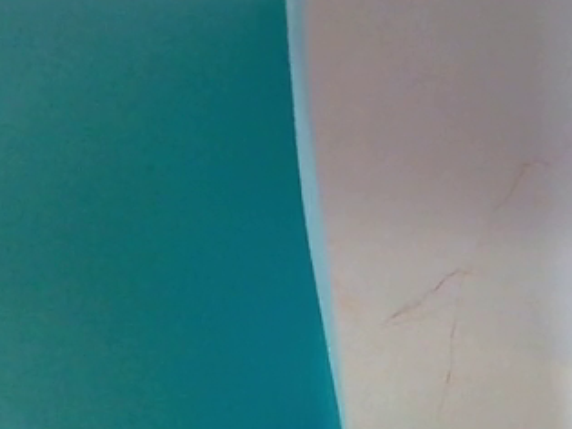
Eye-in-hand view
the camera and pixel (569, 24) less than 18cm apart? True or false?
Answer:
false
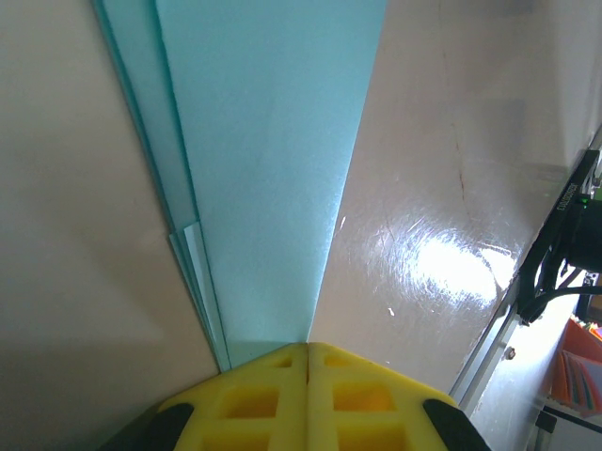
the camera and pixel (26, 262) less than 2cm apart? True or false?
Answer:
false
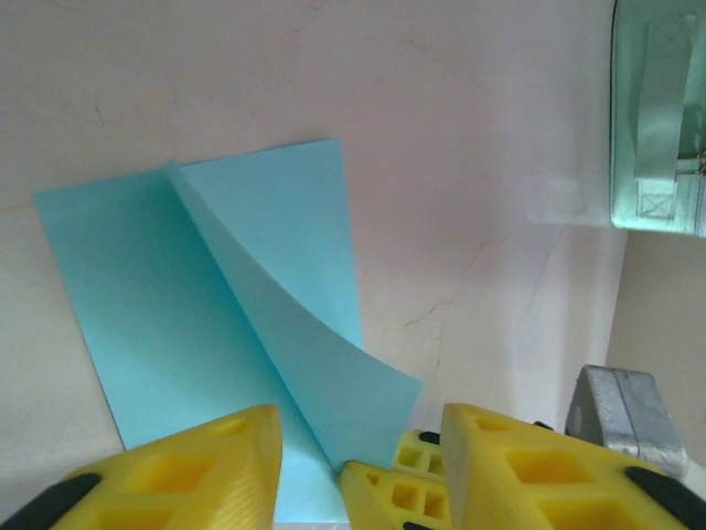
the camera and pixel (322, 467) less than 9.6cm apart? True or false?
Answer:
false
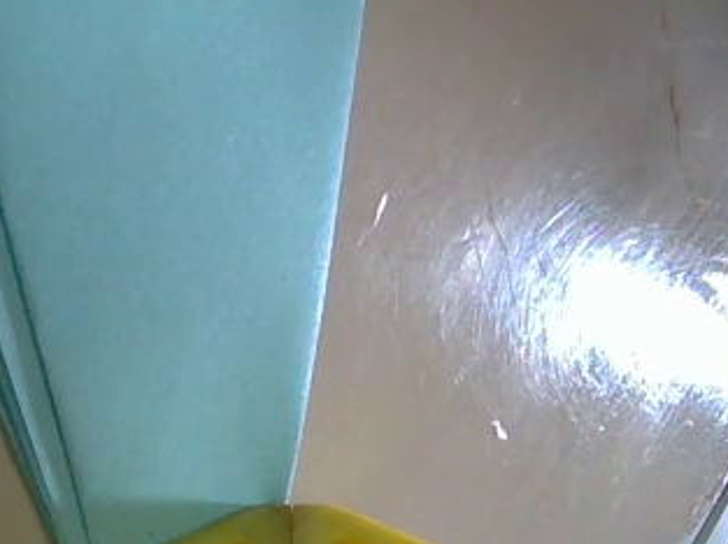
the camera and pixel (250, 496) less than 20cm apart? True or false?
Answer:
true
